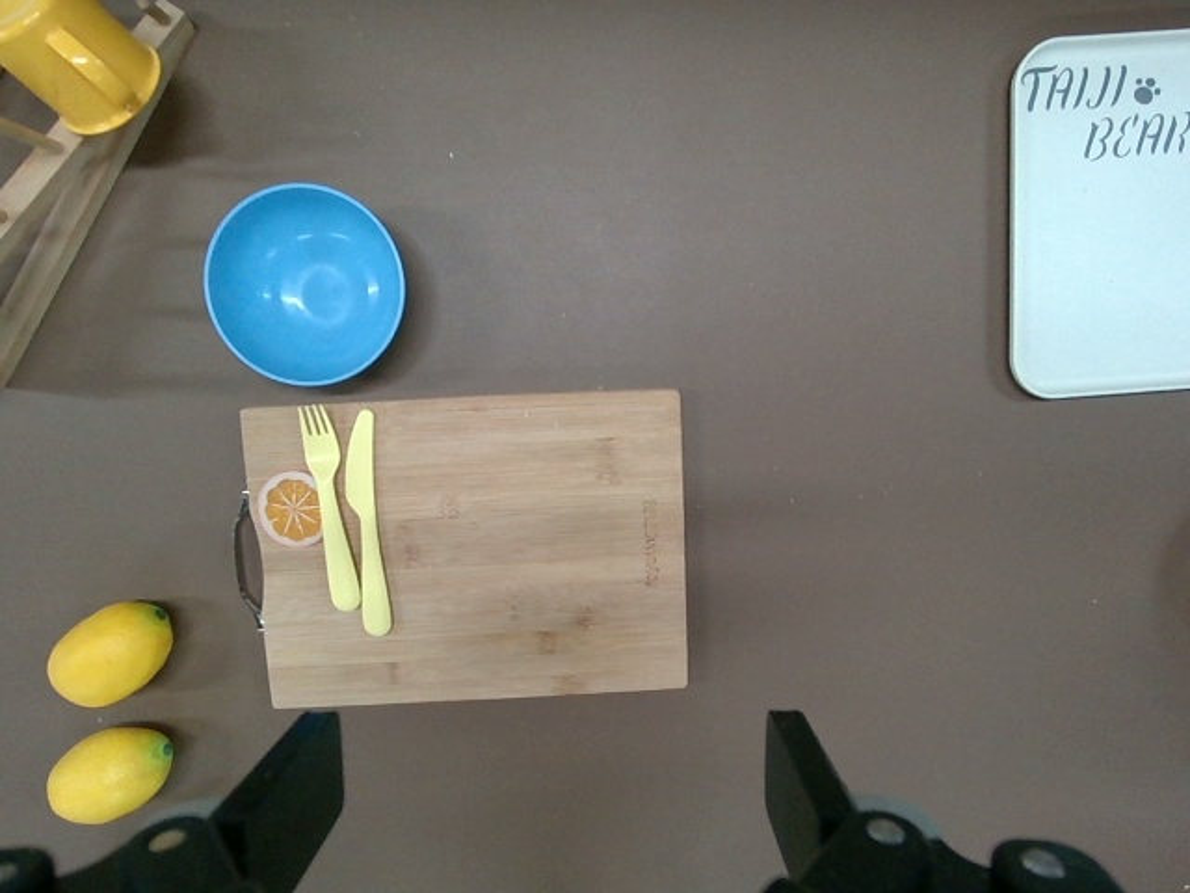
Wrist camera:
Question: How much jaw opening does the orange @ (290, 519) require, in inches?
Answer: I'd put it at 1.8 inches.

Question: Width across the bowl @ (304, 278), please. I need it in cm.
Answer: Looks like 13.2 centimeters.

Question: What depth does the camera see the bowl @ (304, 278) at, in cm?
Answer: Looks like 51.8 centimeters.

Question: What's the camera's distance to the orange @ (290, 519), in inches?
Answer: It's roughly 21.3 inches from the lens.

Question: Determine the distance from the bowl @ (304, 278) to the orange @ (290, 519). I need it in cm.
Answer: roughly 17.9 centimeters

